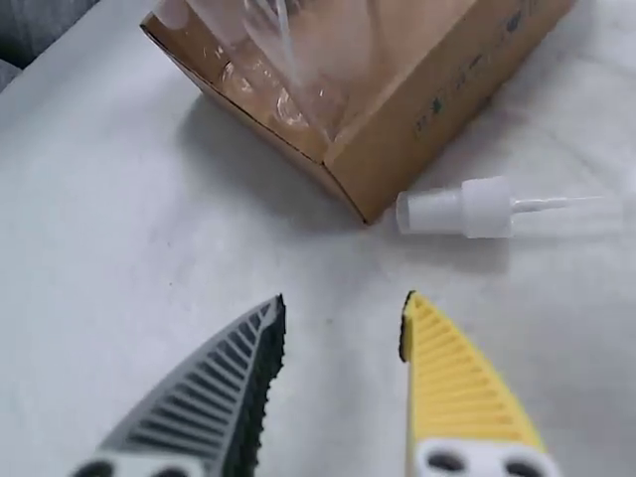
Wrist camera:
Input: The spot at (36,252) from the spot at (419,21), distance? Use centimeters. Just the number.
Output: 26.7
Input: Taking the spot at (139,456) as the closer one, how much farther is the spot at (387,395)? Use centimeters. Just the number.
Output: 9.1
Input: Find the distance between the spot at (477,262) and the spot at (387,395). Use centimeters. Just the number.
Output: 6.1
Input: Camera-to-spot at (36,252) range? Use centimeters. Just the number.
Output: 28.8
